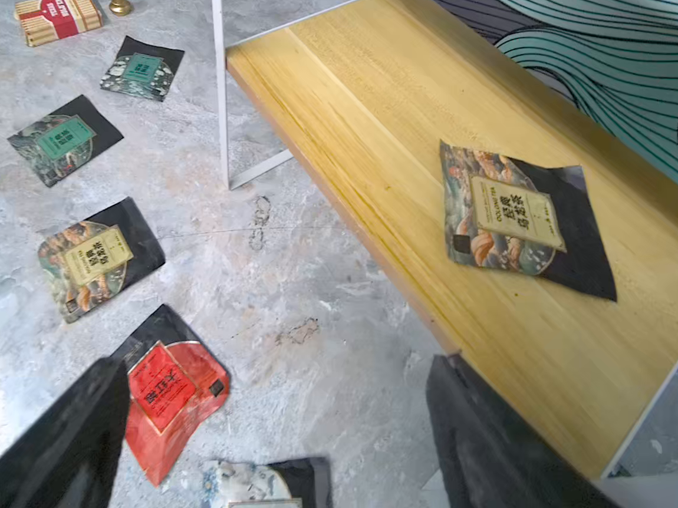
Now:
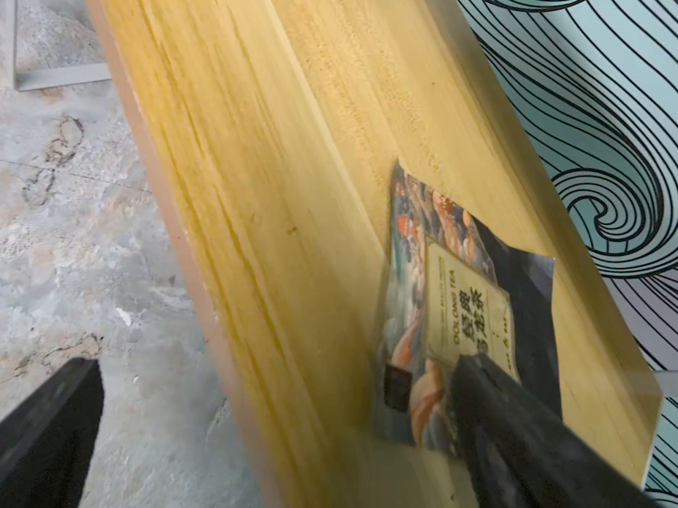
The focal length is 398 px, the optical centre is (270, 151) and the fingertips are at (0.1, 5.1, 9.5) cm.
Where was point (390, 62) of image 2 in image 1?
[427, 90]
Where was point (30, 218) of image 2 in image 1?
[257, 257]
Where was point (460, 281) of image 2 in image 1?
[500, 192]
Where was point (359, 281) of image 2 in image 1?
[430, 202]
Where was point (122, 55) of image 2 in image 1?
[289, 138]
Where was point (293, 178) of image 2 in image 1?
[382, 165]
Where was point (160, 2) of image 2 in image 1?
[299, 113]
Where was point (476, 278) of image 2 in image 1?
[516, 189]
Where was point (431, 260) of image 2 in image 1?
[474, 184]
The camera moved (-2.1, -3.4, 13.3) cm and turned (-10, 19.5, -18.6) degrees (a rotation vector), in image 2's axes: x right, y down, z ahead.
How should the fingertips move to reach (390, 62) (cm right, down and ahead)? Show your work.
In image 1: (427, 90)
Lens distortion: small
Without the rotation = (427, 90) rotated by (10, -19.5, 18.6) degrees = (310, 55)
Parallax in x = 310 - 390 = -80 px
Pixels from centre = 310 - 270 = 40 px
Depth = (focal length * move right - pixels from centre * move ahead) / parallax = (398 * (-2.1) - 40 * 13.3) / (-80) = (-835.8 - 532) / (-80) = -1367.8 / (-80) = 17.1 cm
Right of the camera ~ 5.2 cm
Down from the camera ~ -3.6 cm
From the fingertips = (right, down, depth) - fingertips = (5.2, -3.6, 17.1) - (0.1, 5.1, 9.5) = (5.1, -8.7, 7.6) cm
Is that point where the fingertips would close? no
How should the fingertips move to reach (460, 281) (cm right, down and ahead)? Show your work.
In image 1: (500, 192)
Lens distortion: small
Without the rotation = (500, 192) rotated by (10, -19.5, 18.6) degrees = (333, 164)
Parallax in x = 333 - 460 = -127 px
Pixels from centre = 333 - 270 = 63 px
Depth = (focal length * move right - pixels from centre * move ahead) / parallax = (398 * (-2.1) - 63 * 13.3) / (-127) = (-835.8 - 837.9) / (-127) = -1673.7 / (-127) = 13.2 cm
Right of the camera ~ 6.2 cm
Down from the camera ~ 4.0 cm
From the fingertips = (right, down, depth) - fingertips = (6.2, 4.0, 13.2) - (0.1, 5.1, 9.5) = (6.1, -1.1, 3.7) cm
Is that point where the fingertips would close? no
